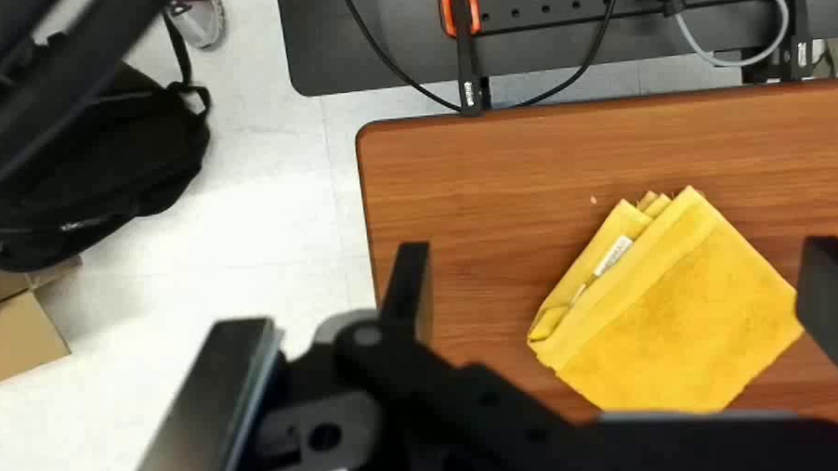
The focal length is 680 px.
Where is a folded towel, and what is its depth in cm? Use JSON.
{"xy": [678, 313], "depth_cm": 56.7}
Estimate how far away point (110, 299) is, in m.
1.438
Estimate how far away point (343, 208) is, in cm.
137.7
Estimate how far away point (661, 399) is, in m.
0.582
